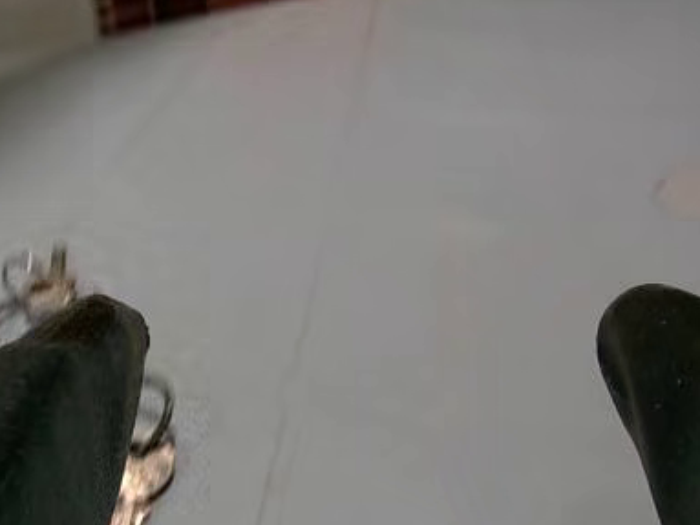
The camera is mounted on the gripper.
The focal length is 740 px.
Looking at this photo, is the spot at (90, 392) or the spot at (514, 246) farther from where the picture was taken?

The farther one is the spot at (514, 246).

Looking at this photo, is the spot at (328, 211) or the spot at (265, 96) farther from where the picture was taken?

The farther one is the spot at (265, 96).

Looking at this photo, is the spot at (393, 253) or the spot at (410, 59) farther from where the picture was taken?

The farther one is the spot at (410, 59).

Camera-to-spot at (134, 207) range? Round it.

Roughly 34 centimeters.

